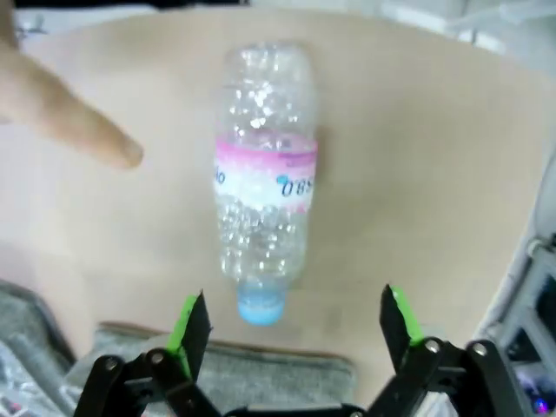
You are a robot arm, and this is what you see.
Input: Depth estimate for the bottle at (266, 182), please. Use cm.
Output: 15.6
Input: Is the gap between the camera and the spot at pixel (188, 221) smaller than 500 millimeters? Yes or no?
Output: yes
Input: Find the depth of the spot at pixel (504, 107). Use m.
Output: 0.165
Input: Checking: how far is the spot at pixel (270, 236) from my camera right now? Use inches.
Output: 6.8
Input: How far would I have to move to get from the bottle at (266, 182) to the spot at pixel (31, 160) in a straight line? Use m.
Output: 0.225
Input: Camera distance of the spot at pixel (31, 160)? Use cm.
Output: 22.1
